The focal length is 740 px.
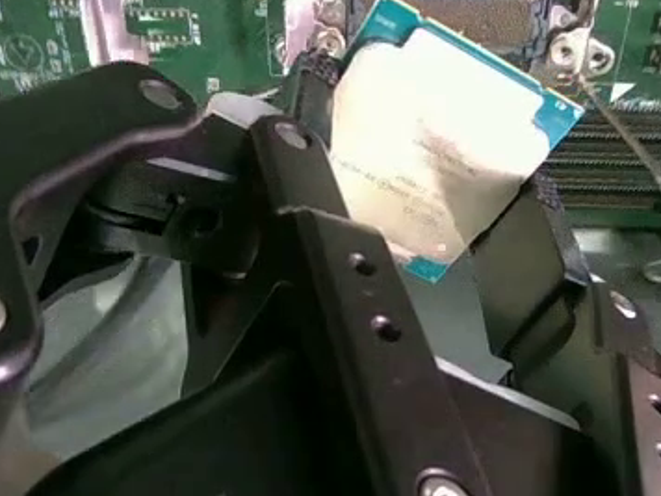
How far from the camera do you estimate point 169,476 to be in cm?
6.3

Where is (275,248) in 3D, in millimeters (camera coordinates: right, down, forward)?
(-7, 0, 96)

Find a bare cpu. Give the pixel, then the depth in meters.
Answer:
[448,130], 0.145 meters

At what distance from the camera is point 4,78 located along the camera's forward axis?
0.237 m

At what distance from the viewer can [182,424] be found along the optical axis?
0.068 metres

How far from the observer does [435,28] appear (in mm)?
138

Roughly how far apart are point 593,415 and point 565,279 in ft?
0.115

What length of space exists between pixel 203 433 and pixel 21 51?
0.200m

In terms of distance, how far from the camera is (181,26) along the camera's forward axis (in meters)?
0.222

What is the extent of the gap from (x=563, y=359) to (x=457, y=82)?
57 mm

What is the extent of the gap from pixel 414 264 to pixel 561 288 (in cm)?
4.3

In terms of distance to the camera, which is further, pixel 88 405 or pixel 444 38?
pixel 88 405

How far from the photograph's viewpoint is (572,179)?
0.242 meters

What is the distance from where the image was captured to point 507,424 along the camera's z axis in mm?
89

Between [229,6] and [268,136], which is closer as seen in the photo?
[268,136]

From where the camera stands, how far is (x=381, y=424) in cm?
6.9

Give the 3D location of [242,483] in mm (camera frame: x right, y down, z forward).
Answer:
(-8, 21, 66)

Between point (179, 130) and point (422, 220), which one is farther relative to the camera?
point (422, 220)
